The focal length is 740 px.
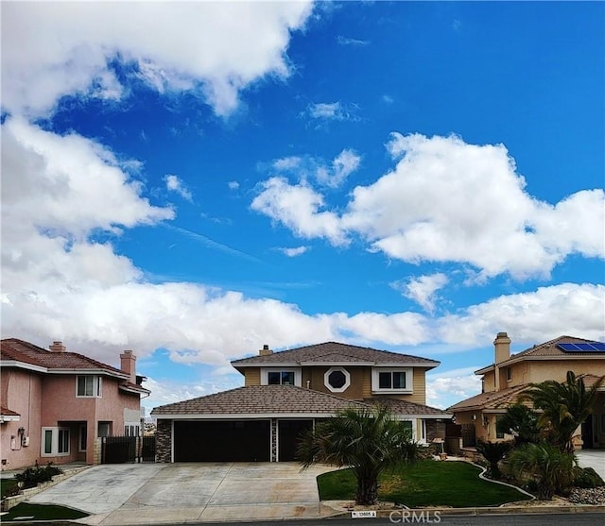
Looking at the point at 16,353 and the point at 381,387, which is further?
the point at 381,387

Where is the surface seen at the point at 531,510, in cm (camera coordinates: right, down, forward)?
(668, 722, 2158)

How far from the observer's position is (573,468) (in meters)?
23.6

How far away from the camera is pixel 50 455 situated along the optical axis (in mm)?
36812

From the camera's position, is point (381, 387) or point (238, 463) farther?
point (381, 387)

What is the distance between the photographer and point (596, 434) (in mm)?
39250

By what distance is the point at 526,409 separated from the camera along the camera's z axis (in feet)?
91.0

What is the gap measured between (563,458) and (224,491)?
11718mm

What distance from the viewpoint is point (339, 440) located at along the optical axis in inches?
855

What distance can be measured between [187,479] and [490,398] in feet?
63.9

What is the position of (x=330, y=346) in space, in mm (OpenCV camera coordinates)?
(1866, 5565, 49531)

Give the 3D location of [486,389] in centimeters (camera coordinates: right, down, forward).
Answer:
(1260, 868, 5075)

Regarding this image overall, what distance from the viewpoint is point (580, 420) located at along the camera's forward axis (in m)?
24.5

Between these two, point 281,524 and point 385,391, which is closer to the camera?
point 281,524

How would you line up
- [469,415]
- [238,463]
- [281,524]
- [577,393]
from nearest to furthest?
[281,524], [577,393], [238,463], [469,415]

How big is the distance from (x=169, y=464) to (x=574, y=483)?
1936 cm

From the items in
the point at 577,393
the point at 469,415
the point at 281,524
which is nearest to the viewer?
the point at 281,524

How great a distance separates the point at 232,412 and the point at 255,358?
1014 cm

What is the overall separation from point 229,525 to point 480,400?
2521cm

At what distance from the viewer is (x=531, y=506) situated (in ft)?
71.5

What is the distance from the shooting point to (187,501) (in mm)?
24766

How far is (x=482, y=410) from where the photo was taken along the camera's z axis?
3828 centimetres

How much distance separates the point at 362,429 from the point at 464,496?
4.43 meters
